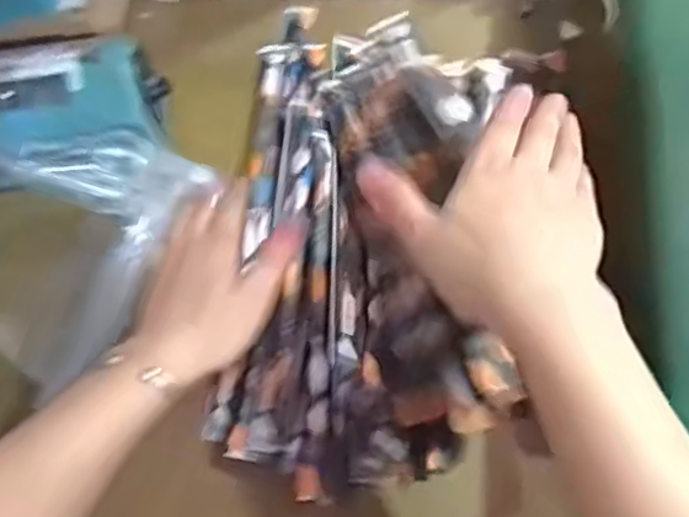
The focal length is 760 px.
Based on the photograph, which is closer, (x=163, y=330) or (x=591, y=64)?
(x=163, y=330)

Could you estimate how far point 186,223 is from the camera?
0.501 m

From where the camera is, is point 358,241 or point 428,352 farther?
point 358,241

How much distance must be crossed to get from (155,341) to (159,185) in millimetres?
118

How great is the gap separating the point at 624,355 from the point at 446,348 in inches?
4.82

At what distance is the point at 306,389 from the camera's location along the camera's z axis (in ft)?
1.563

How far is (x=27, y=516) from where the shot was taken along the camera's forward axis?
369mm

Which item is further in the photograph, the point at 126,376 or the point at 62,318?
the point at 62,318

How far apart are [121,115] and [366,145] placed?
0.161m

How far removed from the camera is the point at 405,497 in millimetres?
480

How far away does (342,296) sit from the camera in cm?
48.4

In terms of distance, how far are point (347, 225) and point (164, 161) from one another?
0.421ft

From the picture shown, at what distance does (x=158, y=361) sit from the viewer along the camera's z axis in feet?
1.380

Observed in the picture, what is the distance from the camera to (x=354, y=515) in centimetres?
47.6

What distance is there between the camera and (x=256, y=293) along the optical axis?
450mm

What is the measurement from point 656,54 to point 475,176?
30.7cm

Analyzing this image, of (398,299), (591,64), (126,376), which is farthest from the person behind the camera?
(591,64)

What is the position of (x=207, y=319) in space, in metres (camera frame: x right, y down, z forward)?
(-0.080, 0.036, 0.442)

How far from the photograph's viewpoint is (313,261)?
49.2 cm

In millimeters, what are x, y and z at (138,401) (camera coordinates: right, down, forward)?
(-113, 78, 413)

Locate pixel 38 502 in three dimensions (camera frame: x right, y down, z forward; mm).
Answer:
(-151, 121, 374)

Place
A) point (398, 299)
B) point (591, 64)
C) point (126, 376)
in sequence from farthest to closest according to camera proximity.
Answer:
point (591, 64) → point (398, 299) → point (126, 376)

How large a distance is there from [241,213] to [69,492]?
203 millimetres
